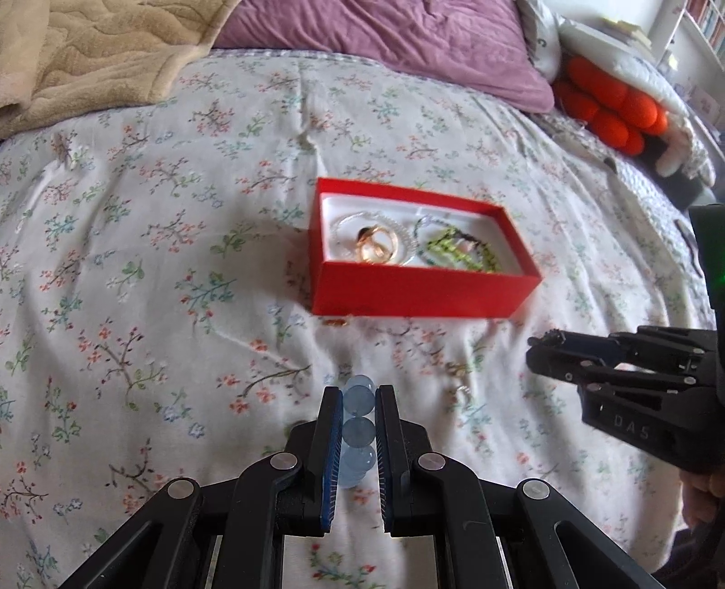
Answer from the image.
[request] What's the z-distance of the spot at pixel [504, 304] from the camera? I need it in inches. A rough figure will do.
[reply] 10 in.
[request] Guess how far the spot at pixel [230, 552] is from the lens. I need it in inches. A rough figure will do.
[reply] Its depth is about 2 in.
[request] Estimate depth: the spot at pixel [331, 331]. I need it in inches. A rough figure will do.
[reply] Around 9 in.
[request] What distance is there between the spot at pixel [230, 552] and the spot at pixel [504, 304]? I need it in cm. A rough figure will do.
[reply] It's about 27 cm.
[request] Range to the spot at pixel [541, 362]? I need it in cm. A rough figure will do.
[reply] I'd say 19 cm.
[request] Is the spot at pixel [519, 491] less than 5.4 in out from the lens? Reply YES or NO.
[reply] YES
